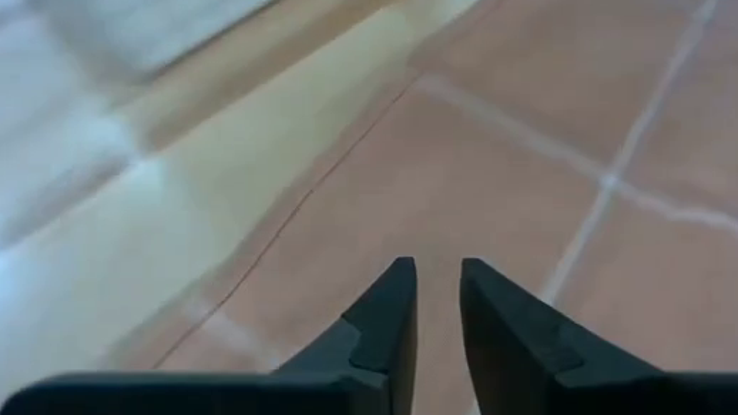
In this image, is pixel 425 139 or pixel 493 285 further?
pixel 425 139

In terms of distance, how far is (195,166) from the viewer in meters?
0.29

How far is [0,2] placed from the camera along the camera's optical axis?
1.298 feet

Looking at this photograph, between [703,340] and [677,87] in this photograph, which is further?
[677,87]

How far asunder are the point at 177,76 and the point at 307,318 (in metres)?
0.21

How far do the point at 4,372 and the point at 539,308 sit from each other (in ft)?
0.88

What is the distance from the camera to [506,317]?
74 millimetres

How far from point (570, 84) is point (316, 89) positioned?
0.17 metres

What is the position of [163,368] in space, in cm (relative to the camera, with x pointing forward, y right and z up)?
(22.9, -9.9, -7.7)

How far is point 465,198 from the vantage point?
0.851ft

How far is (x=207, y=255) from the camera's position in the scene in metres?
0.26

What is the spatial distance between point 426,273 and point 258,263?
0.09 m

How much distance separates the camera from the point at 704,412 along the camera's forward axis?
34 millimetres

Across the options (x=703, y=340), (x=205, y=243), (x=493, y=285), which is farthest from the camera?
(x=205, y=243)

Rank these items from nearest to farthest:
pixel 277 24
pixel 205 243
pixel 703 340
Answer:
pixel 703 340 < pixel 205 243 < pixel 277 24

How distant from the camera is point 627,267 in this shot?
23.0 centimetres

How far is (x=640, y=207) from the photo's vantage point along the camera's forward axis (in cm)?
24.6

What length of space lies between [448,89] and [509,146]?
2.33 inches

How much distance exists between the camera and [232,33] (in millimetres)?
350

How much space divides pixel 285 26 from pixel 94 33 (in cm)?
12.5

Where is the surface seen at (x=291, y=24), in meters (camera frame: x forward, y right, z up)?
(0.349, -0.058, 0.138)

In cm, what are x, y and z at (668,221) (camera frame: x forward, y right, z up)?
(24.1, 16.4, -0.8)
